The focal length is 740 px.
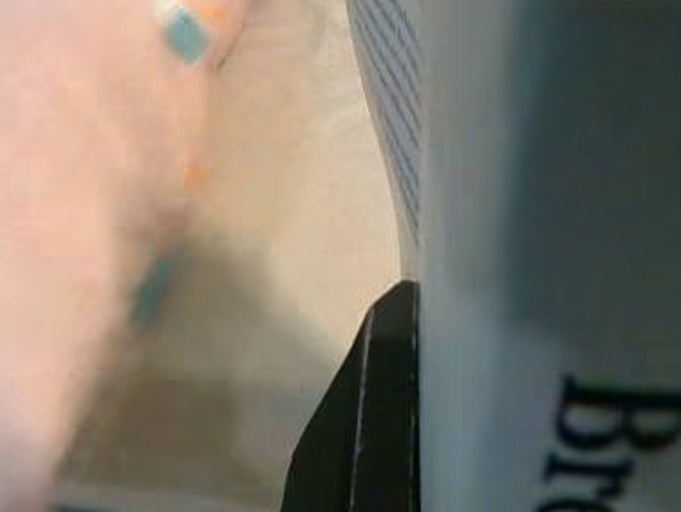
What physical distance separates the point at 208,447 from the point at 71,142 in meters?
0.163

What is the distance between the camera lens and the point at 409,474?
0.068m

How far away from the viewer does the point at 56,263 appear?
29.0cm

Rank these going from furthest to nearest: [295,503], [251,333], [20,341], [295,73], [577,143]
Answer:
[295,73] → [251,333] → [20,341] → [295,503] → [577,143]

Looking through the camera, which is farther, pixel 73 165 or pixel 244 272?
pixel 244 272

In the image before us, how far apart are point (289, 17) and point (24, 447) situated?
307 mm

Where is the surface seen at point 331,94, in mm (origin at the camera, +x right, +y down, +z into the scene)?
(-5, -96, 433)

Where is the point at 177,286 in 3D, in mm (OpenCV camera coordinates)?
(-80, 15, 376)

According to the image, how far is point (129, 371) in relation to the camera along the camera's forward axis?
320mm

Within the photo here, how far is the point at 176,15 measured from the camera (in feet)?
1.148

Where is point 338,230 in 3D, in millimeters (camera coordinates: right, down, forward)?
(0, -13, 380)

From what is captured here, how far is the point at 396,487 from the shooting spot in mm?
68

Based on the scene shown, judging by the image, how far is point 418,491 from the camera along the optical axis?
0.221 ft

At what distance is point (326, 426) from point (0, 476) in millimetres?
266

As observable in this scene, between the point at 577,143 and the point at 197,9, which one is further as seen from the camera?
the point at 197,9

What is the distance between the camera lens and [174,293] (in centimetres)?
37.4

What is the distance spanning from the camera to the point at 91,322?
0.964ft

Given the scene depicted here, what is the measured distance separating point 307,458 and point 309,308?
0.940 feet

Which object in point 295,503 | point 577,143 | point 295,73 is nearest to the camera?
point 577,143

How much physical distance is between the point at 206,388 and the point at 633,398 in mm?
323

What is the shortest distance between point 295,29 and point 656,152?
454 mm

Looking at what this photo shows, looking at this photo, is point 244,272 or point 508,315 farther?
point 244,272

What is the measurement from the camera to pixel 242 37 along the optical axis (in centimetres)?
38.6
